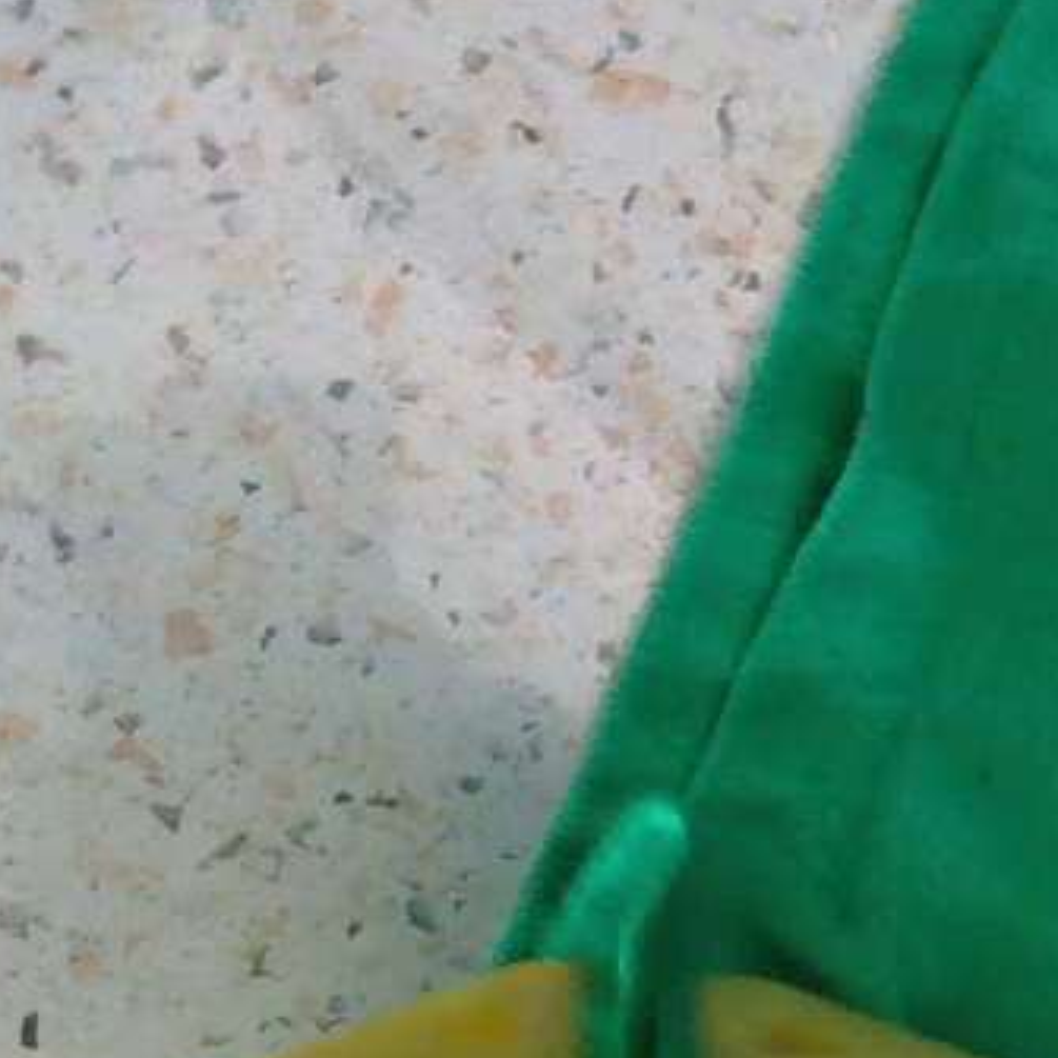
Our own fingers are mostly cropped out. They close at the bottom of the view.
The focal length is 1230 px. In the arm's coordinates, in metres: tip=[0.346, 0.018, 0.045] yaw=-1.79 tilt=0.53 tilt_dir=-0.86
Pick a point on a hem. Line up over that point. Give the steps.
Hem: at (626, 889)
Spot straight below the gripper: (526, 905)
Error right in the picture ≈ 0.010 m
Error up in the picture ≈ 0.003 m
Picture right, in the arm's axes = (cos(yaw), sin(yaw)) = (cos(-1.79), sin(-1.79)) = (-0.217, -0.976)
Picture up, in the arm's axes = (-sin(yaw), cos(yaw)) = (0.976, -0.217)
Move = error right × picture right + error up × picture up = 0.010 × (-0.217, -0.976) + 0.003 × (0.976, -0.217) = (0.001, -0.010) m
Goal = tip + move = (0.346, 0.018) + (0.001, -0.010) = (0.347, 0.008) m
Distance to move = √(0.001² + (-0.010)²) = 0.010 m
Already lined up (within 0.02 m)? 0.010 < 0.02, so yes
